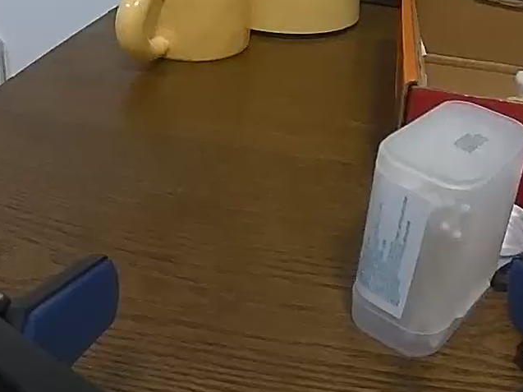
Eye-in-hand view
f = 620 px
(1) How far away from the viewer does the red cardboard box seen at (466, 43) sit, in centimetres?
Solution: 50.1 centimetres
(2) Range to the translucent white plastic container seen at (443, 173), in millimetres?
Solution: 201 millimetres
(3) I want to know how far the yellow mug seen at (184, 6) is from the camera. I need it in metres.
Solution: 0.458 metres
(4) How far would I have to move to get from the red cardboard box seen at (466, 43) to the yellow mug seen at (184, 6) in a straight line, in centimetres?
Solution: 23.2 centimetres
